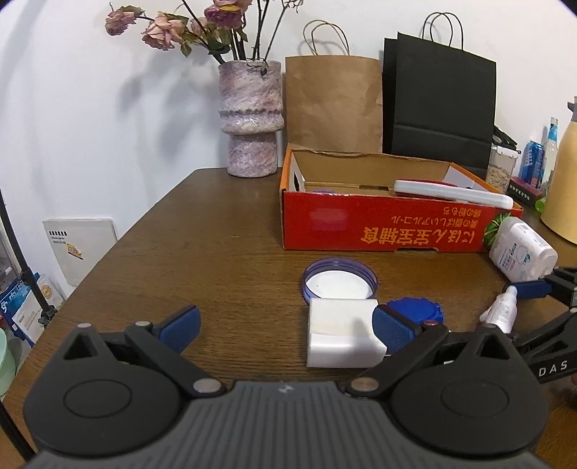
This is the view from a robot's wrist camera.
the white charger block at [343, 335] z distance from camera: 161 mm
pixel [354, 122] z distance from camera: 496 mm
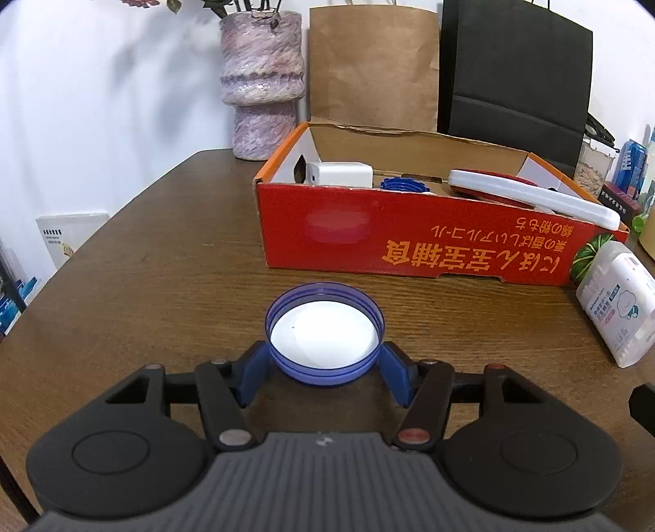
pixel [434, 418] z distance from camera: 66 mm
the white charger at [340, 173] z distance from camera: 257 mm
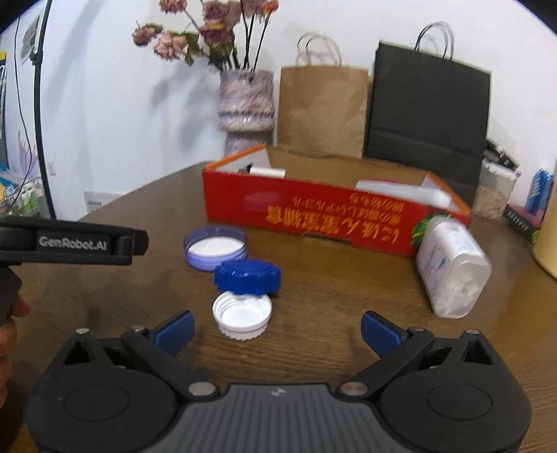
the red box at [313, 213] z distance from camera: 284 mm
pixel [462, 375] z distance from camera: 52 mm
